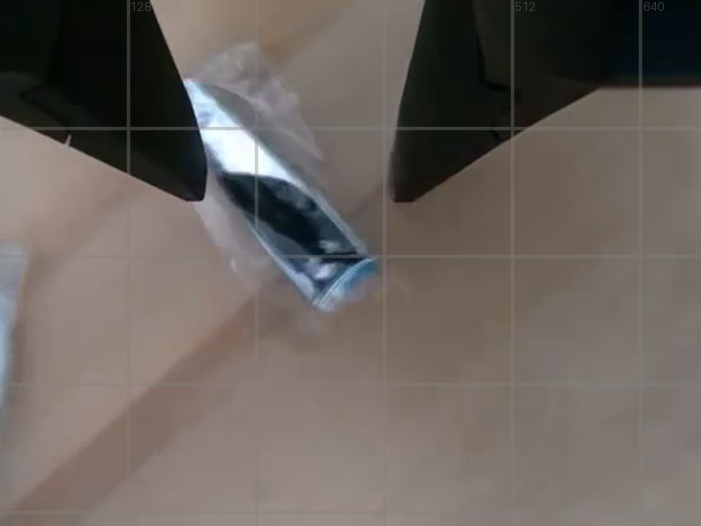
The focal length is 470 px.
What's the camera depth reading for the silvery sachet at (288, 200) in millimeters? 113 mm
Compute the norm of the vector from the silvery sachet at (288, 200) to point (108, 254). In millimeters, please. 53 mm
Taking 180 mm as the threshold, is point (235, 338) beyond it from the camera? no
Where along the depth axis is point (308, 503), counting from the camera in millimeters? 95 mm
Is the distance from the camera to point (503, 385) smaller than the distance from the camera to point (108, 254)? yes
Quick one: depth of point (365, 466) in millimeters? 94 mm
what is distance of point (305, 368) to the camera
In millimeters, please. 103 mm
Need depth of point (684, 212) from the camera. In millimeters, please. 93 mm
